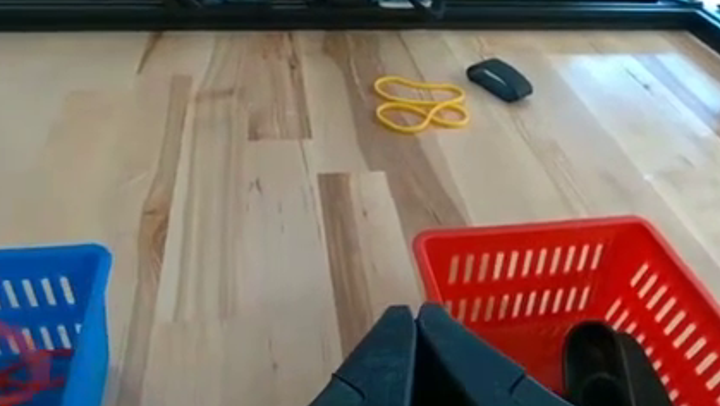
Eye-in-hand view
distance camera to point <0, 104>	401 mm
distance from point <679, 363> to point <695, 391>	12 mm
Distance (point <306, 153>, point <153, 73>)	164 mm
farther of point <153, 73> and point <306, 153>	point <153, 73>
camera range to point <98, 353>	214 mm
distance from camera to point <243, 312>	271 mm
